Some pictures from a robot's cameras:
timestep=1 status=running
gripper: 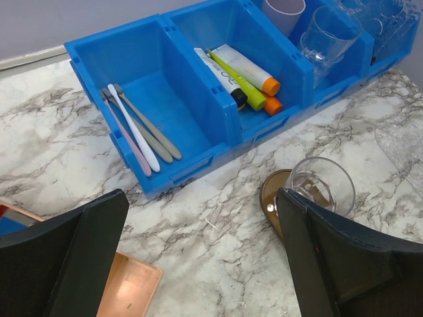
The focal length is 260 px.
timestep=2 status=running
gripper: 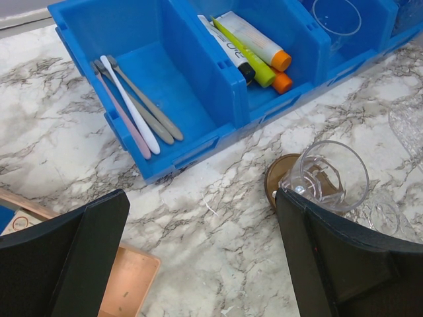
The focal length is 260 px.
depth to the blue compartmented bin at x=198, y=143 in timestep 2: 34.0 cm
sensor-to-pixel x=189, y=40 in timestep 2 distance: 34.6 cm
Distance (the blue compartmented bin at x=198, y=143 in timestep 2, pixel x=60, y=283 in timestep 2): 26.7 cm
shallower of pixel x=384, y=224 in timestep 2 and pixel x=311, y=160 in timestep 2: Pixel x=311, y=160 in timestep 2
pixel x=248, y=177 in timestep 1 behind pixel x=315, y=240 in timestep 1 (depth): 33.9 cm
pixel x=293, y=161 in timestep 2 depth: 38.7 cm
